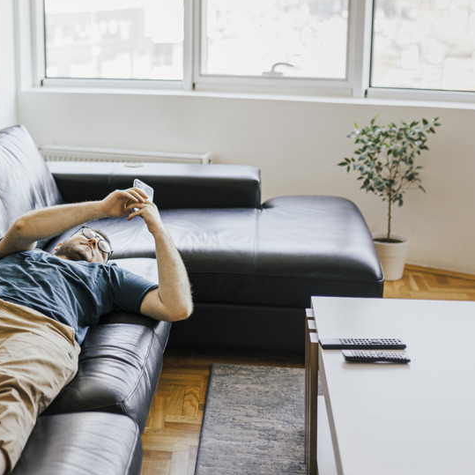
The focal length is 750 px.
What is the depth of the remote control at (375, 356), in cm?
184.7
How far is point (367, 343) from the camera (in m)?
1.925
